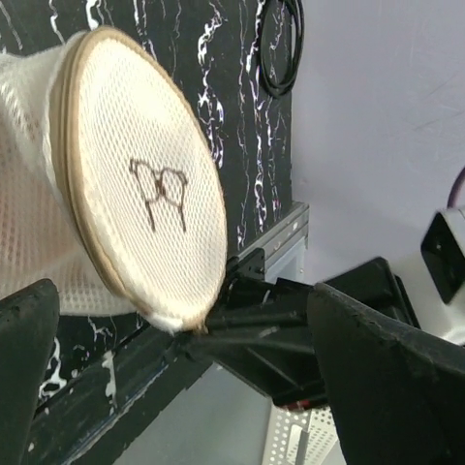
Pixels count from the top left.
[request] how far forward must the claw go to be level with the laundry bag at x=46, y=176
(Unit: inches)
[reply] 2 in
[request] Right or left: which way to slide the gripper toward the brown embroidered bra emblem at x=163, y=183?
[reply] left
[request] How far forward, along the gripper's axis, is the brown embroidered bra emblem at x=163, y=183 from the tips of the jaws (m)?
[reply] 0.09 m
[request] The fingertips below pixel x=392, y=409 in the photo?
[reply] no
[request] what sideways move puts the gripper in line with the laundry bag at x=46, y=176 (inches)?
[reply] left by 2 in
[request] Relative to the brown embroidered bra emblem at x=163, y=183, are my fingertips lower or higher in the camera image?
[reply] lower
